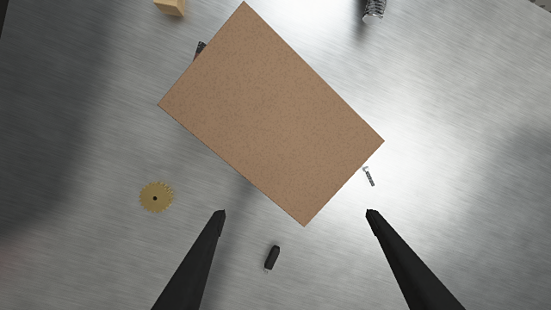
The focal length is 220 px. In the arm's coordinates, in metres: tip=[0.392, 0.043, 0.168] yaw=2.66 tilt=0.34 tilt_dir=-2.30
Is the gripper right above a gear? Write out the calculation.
Gear: at (156, 197)
Going straight down, the gripper lands at: (279, 172)
Error right in the picture ~ -0.183 m
Error up in the picture ~ -0.058 m
Picture right, in the arm's axes = (cos(yaw), sin(yaw)) = (cos(2.66), sin(2.66)) = (-0.886, 0.463)
Picture up, in the arm's axes = (-sin(yaw), cos(yaw)) = (-0.463, -0.886)
Move = error right * picture right + error up * picture up = -0.183 * (-0.886, 0.463) + (-0.058) * (-0.463, -0.886) = (0.189, -0.033) m
New position = tip + move = (0.392, 0.043) + (0.189, -0.033) = (0.581, 0.010) m
Distance to move = sqrt(0.189**2 + (-0.033)**2) = 0.192 m
Lined up (within 0.02 m)? 0.192 >= 0.02, so no
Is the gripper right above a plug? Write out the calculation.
Plug: at (271, 259)
Going straight down, the gripper lands at: (279, 172)
Error right in the picture ~ -0.006 m
Error up in the picture ~ -0.166 m
Picture right, in the arm's axes = (cos(yaw), sin(yaw)) = (cos(2.66), sin(2.66)) = (-0.886, 0.463)
Picture up, in the arm's axes = (-sin(yaw), cos(yaw)) = (-0.463, -0.886)
Move = error right * picture right + error up * picture up = -0.006 * (-0.886, 0.463) + (-0.166) * (-0.463, -0.886) = (0.082, 0.144) m
New position = tip + move = (0.392, 0.043) + (0.082, 0.144) = (0.474, 0.187) m
Distance to move = sqrt(0.082**2 + 0.144**2) = 0.166 m
Lined up (within 0.02 m)? 0.166 >= 0.02, so no
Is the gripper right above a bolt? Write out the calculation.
Bolt: at (368, 175)
Going straight down, the gripper lands at: (279, 172)
Error right in the picture ~ 0.152 m
Error up in the picture ~ -0.030 m
Picture right, in the arm's axes = (cos(yaw), sin(yaw)) = (cos(2.66), sin(2.66)) = (-0.886, 0.463)
Picture up, in the arm's axes = (-sin(yaw), cos(yaw)) = (-0.463, -0.886)
Move = error right * picture right + error up * picture up = 0.152 * (-0.886, 0.463) + (-0.030) * (-0.463, -0.886) = (-0.121, 0.097) m
New position = tip + move = (0.392, 0.043) + (-0.121, 0.097) = (0.271, 0.140) m
Distance to move = sqrt((-0.121)**2 + 0.097**2) = 0.155 m
Lined up (within 0.02 m)? 0.155 >= 0.02, so no
